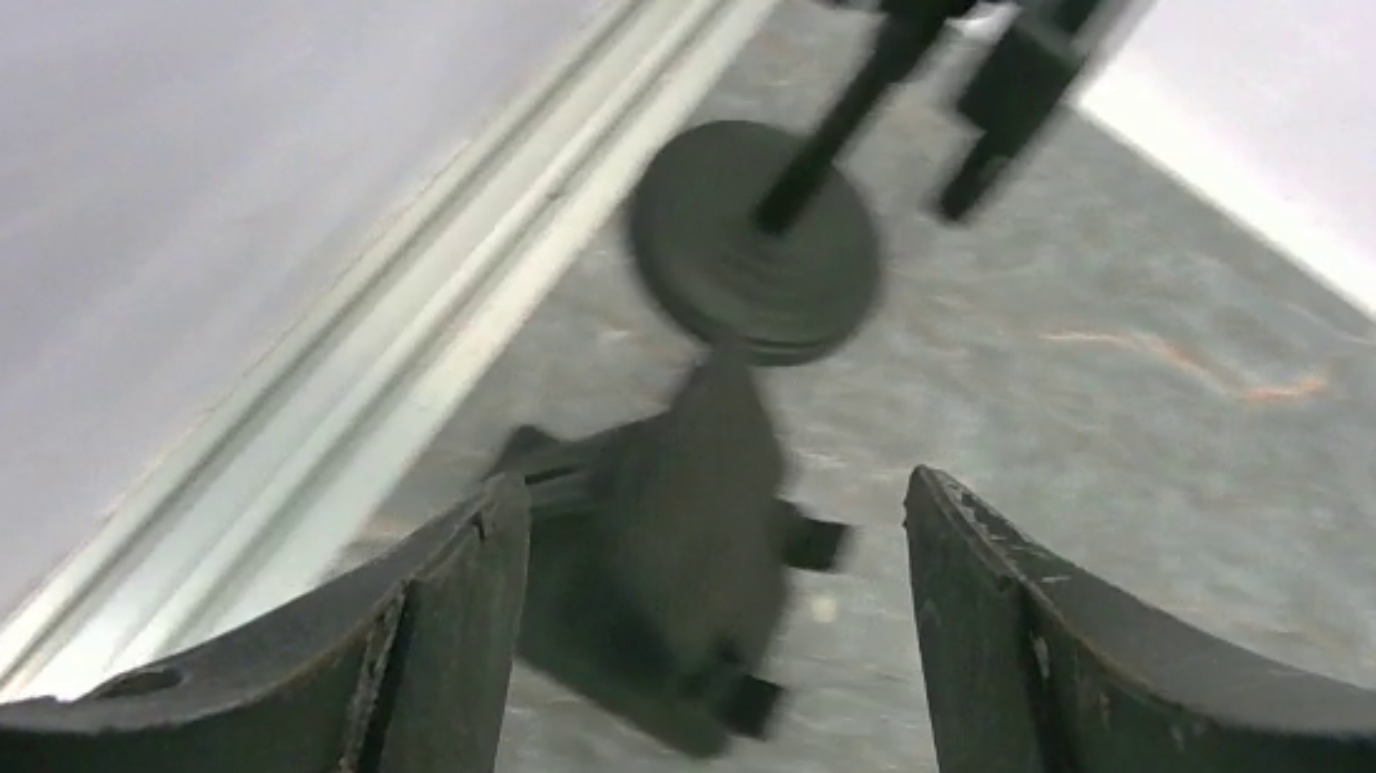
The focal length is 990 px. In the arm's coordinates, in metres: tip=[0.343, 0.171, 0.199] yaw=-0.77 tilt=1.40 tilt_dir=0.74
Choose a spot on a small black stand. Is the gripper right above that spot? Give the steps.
Small black stand: pixel (669, 545)
Where the gripper would land: (529, 713)
Offset right in the picture ≈ 0.012 m
Offset up in the picture ≈ 0.017 m
Picture right, in the arm's axes = (cos(yaw), sin(yaw)) = (cos(-0.77), sin(-0.77)) = (0.718, -0.696)
Picture up, in the arm's axes = (-sin(yaw), cos(yaw)) = (0.696, 0.718)
Move = offset right · picture right + offset up · picture up = 0.012 · (0.718, -0.696) + 0.017 · (0.696, 0.718) = (0.020, 0.004) m
Goal = tip + move = (0.343, 0.171) + (0.020, 0.004) = (0.363, 0.175) m
Length of the move = √(0.020² + 0.004²) = 0.02040 m
Lined up (within 0.02 m)? 0.02040 ≥ 0.02, so no
